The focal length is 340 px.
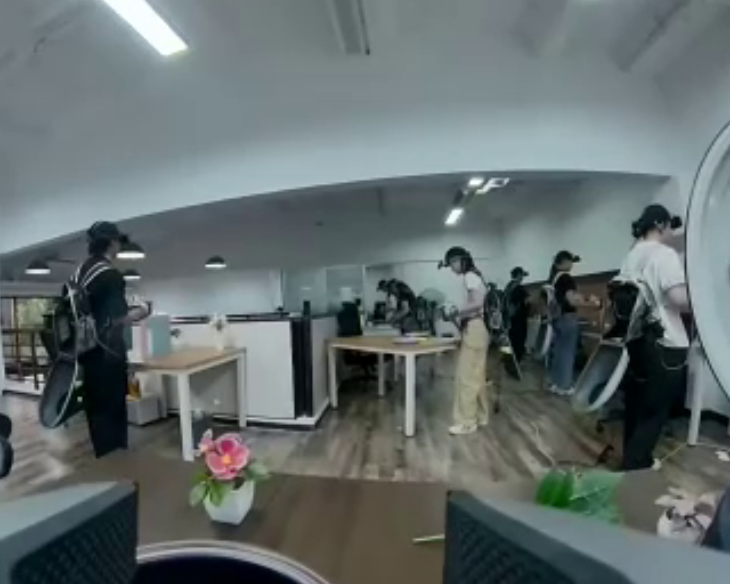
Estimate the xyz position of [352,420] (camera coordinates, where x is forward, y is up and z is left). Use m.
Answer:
(3.036, -1.171, 0.087)

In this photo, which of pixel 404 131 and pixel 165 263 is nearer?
pixel 404 131

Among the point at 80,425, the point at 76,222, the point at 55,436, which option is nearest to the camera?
the point at 55,436

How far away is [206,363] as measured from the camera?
2171 millimetres

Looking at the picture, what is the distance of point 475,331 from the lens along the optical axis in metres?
2.884

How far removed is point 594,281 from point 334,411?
137.14 inches

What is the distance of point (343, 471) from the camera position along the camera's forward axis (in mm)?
2053

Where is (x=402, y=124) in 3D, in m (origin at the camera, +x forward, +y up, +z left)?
(2.830, 1.398, -0.348)

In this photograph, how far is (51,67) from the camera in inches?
85.66

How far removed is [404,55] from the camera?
2834mm

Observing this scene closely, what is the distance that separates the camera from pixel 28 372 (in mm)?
3577

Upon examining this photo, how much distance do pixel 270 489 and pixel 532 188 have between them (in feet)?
18.360

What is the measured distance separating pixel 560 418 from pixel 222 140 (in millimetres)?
3975

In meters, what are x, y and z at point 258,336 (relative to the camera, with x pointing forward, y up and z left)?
(2.824, -0.376, 0.894)

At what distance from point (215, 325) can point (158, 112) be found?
238.1 centimetres

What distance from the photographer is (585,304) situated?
3.545m

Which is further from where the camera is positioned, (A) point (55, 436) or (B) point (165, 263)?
(B) point (165, 263)

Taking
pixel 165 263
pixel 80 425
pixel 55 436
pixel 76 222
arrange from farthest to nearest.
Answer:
1. pixel 165 263
2. pixel 76 222
3. pixel 80 425
4. pixel 55 436

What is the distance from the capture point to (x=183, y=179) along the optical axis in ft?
9.772

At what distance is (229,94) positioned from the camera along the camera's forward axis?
2.936 meters

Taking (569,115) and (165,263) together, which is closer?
(569,115)

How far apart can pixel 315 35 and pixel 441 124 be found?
4.419 ft

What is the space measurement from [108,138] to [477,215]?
204.14 inches
